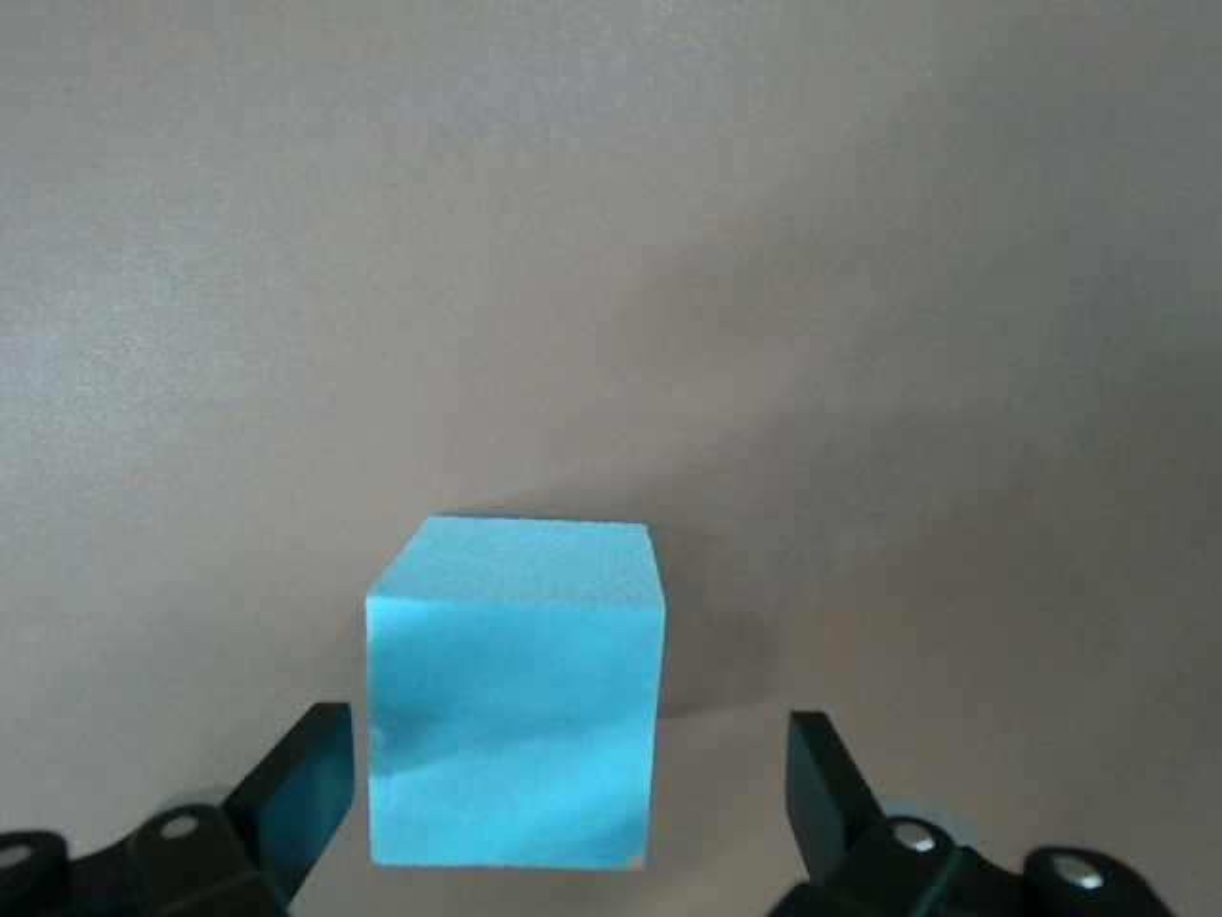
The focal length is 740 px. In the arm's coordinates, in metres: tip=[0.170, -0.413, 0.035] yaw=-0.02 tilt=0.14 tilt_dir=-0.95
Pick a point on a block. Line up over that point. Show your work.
Block: at (518, 690)
Going straight down, the gripper lands at: (570, 746)
Offset right in the picture ≈ -0.009 m
Offset up in the picture ≈ 0.022 m
Picture right, in the arm's axes = (cos(yaw), sin(yaw)) = (cos(-0.02), sin(-0.02)) = (1.000, -0.020)
Picture up, in the arm's axes = (-sin(yaw), cos(yaw)) = (0.020, 1.000)
Move = offset right × picture right + offset up × picture up = -0.009 × (1.000, -0.020) + 0.022 × (0.020, 1.000) = (-0.009, 0.022) m
Target = tip + move = (0.170, -0.413) + (-0.009, 0.022) = (0.161, -0.391) m
Length of the move = √((-0.009)² + 0.022²) = 0.024 m
Lined up before moving (within 0.02 m)? 0.024 ≥ 0.02, so no
